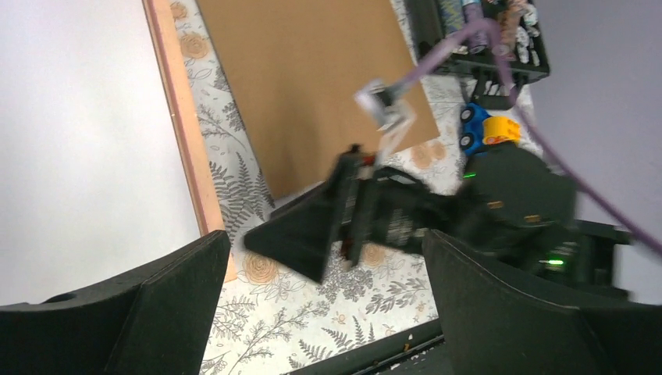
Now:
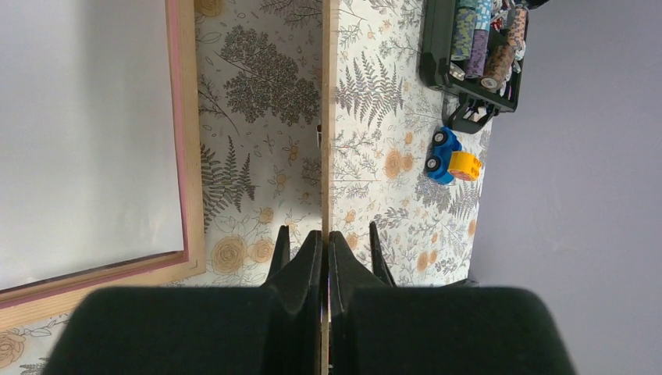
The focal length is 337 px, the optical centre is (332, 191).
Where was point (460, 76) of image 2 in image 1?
[462, 50]
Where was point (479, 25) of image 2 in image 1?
[466, 1]
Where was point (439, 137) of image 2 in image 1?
[466, 114]
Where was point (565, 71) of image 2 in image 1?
[594, 16]
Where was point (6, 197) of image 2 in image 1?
[55, 228]
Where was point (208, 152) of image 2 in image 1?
[220, 169]
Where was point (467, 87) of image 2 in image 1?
[476, 60]
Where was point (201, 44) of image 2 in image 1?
[196, 80]
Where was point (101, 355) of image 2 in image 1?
on the gripper
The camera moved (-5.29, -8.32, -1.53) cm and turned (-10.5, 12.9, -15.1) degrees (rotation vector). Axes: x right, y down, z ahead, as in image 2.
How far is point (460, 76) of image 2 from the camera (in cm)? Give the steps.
In image 1: (462, 50)
Lens distortion: small
Corrected for the turn = (462, 50) rotated by (10.5, -12.9, 15.1) degrees = (428, 16)
Parallax in y = 16 - 76 = -60 px
Pixels from centre = 16 - 191 = -175 px
Depth = (focal length * move down - pixels from centre * move ahead) / parallax = (337 * (-8.32) - (-175) * (-1.53)) / (-60) = (-2803.84 - 267.75) / (-60) = -3071.59 / (-60) = 51.2 cm
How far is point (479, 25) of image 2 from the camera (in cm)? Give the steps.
In image 1: (466, 1)
Lens distortion: small
Corrected for the turn = (466, 1) rotated by (10.5, -12.9, 15.1) degrees = (448, -34)
Parallax in y = -34 - 25 = -59 px
Pixels from centre = -34 - 191 = -225 px
Depth = (focal length * move down - pixels from centre * move ahead) / parallax = (337 * (-8.32) - (-225) * (-1.53)) / (-59) = (-2803.84 - 344.25) / (-59) = -3148.09 / (-59) = 53.4 cm
